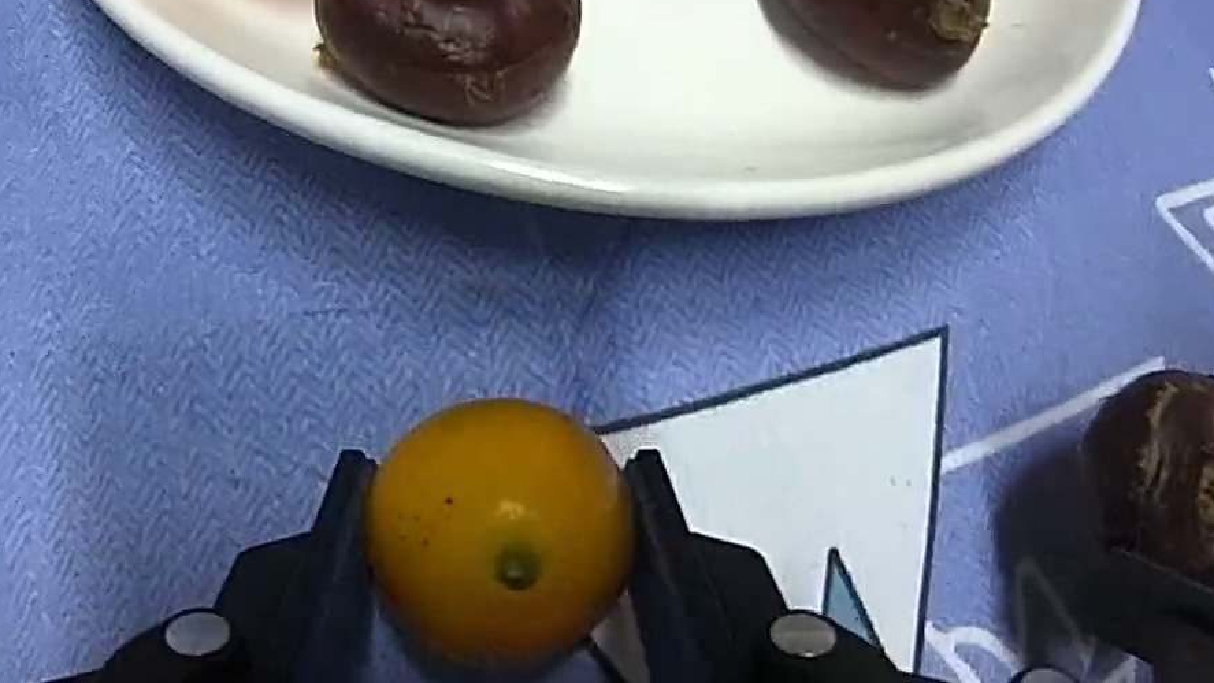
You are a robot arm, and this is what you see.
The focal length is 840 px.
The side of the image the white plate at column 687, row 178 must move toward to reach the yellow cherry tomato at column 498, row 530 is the left.
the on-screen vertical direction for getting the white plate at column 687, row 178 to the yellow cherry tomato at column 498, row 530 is down
